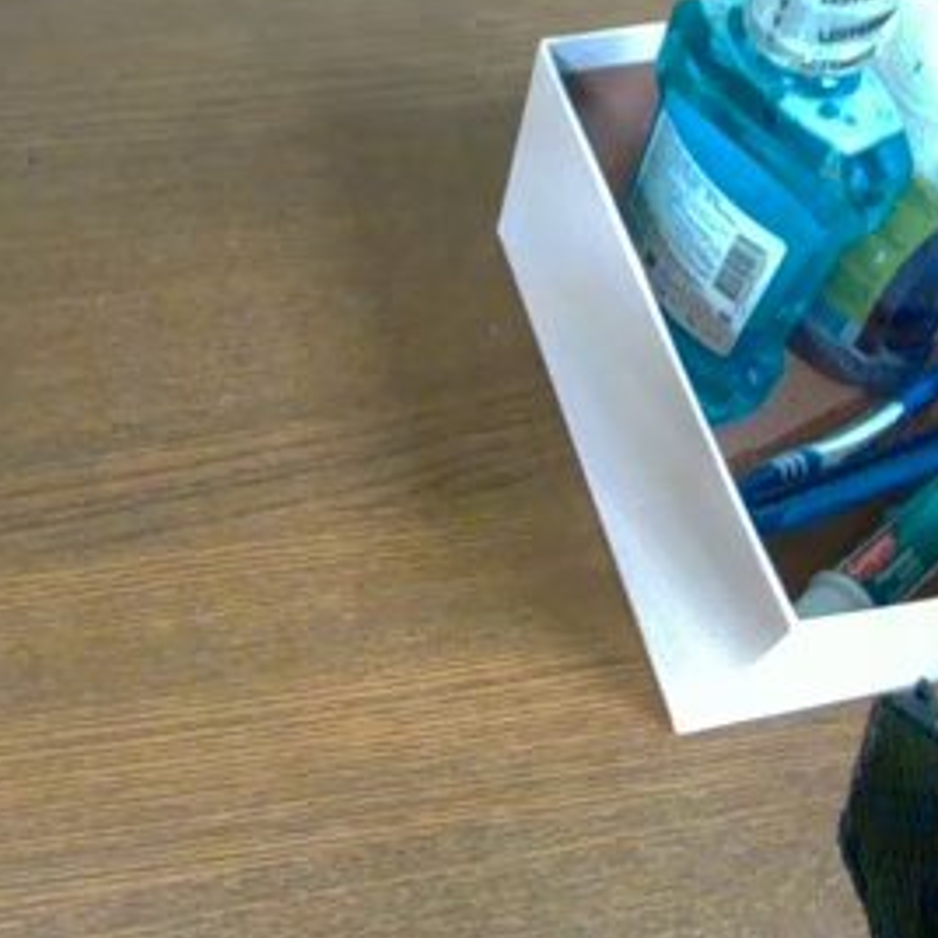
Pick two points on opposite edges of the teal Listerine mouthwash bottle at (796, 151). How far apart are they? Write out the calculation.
Actual span ≈ 7.0 cm
Opposite edges: (655, 118), (907, 177)
Apparent span = √((907 − 655)² + (177 − 118)²) = 259 px
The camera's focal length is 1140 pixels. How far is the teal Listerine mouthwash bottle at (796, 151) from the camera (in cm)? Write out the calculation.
Distance from the camera = focal length × actual span ÷ apparent span = 1140 × 7.0 ÷ 259 = 30.8 cm
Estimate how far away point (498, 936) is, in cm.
30.0
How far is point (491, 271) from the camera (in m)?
0.415
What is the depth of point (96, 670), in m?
0.337
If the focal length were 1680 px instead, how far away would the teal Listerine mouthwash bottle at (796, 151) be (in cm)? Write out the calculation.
Distance from the camera = focal length × actual span ÷ apparent span = 1680 × 7.0 ÷ 259 = 45.4 cm
